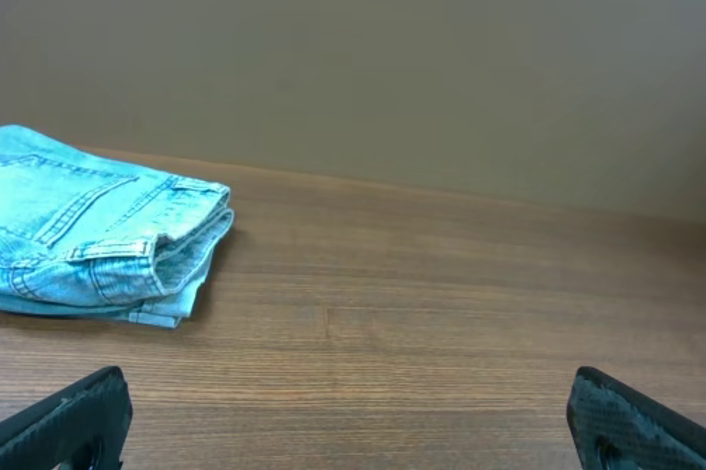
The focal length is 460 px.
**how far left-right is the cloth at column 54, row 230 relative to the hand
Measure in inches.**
The off-center distance of the cloth at column 54, row 230 from the gripper centerline is 8.9 inches left.

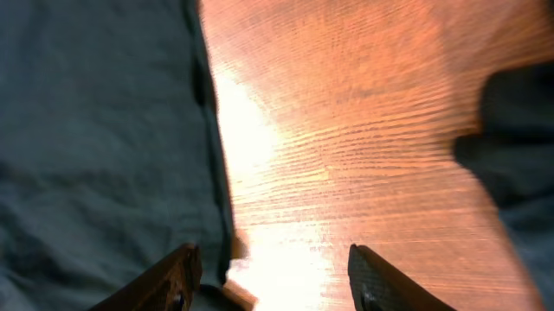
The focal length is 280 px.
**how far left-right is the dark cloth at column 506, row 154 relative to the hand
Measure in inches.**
The off-center distance of the dark cloth at column 506, row 154 from the gripper centerline is 4.2 inches right.

